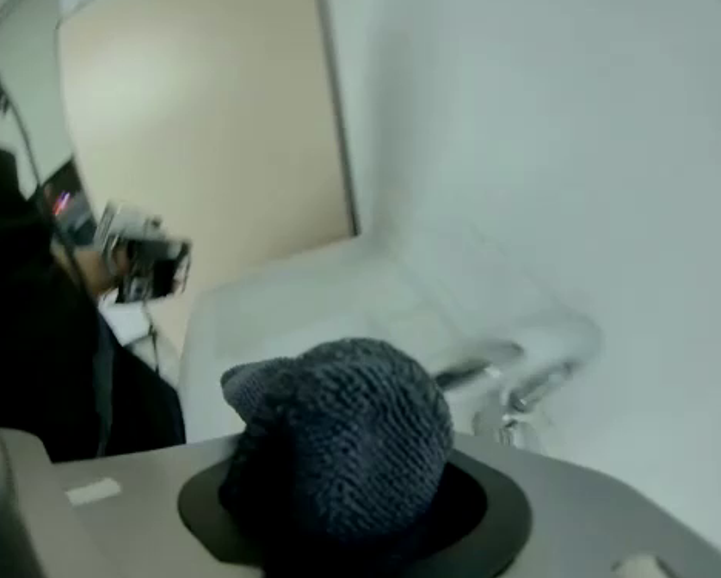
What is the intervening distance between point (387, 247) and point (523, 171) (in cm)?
37.3

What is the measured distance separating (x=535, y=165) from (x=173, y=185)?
0.933 m

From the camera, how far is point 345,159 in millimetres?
744

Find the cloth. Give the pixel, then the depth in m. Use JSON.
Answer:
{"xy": [342, 435], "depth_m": 0.056}

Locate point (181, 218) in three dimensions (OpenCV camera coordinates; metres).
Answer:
(-0.627, -0.260, 0.684)

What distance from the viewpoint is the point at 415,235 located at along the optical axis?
45.9 cm

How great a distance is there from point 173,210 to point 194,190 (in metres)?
0.110

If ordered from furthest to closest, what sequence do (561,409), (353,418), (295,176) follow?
(295,176) → (561,409) → (353,418)

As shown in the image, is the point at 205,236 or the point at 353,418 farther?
the point at 205,236

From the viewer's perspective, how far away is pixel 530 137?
17.0cm

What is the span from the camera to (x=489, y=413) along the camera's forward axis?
246 millimetres

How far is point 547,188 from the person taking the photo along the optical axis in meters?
0.174

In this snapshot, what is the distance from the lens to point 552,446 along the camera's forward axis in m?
0.201

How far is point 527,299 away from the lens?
233mm

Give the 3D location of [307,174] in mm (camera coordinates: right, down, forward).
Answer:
(-179, -390, 745)

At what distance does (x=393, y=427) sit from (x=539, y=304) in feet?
0.803

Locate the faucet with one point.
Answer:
[516, 366]

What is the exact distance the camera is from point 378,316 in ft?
1.404
